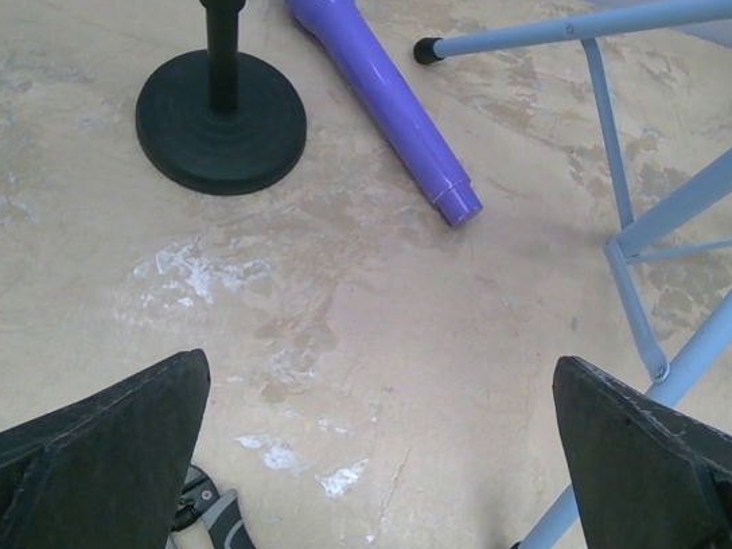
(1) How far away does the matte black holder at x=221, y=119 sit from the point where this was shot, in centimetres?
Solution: Its depth is about 38 cm.
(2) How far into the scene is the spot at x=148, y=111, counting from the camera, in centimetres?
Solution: Its depth is about 37 cm.
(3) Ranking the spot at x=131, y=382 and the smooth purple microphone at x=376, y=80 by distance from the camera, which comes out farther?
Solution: My answer is the smooth purple microphone at x=376, y=80.
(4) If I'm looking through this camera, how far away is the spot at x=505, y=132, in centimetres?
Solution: Looks like 45 cm.
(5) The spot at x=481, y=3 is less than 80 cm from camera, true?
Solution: yes
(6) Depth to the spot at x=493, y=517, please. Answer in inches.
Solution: Roughly 13 in from the viewpoint.
